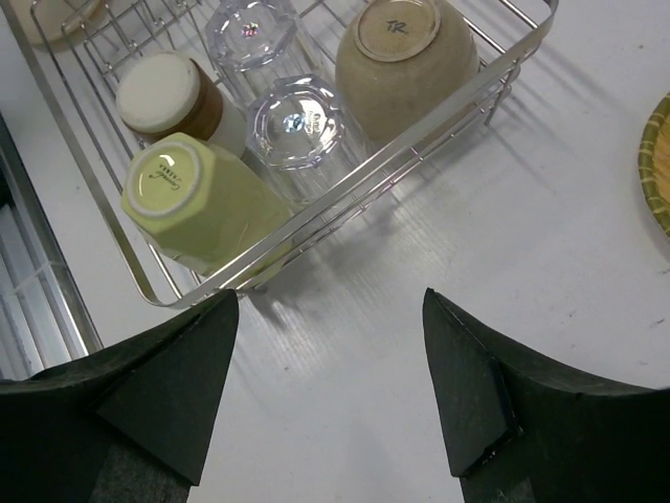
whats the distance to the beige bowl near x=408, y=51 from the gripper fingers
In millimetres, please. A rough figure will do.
201 millimeters
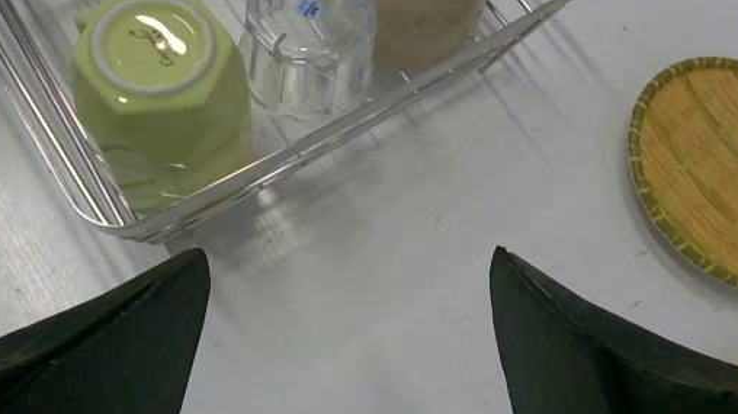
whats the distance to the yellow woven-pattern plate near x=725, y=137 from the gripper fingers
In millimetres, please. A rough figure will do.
391 millimeters
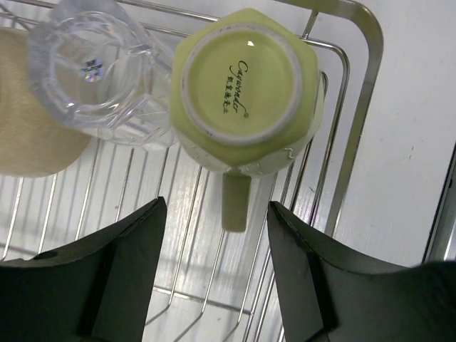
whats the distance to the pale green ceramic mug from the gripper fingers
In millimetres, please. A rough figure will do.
61 millimeters
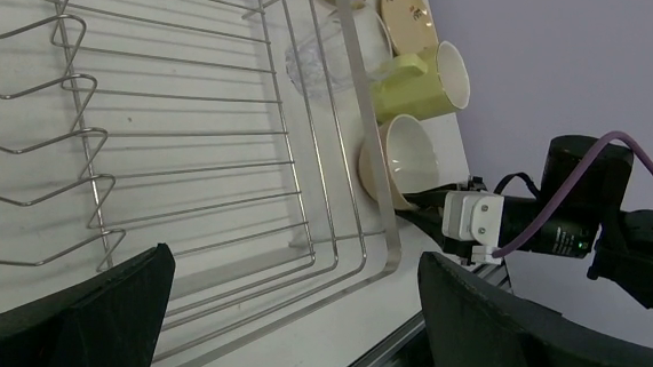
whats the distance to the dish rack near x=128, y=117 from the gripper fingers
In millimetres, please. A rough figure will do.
252 millimeters
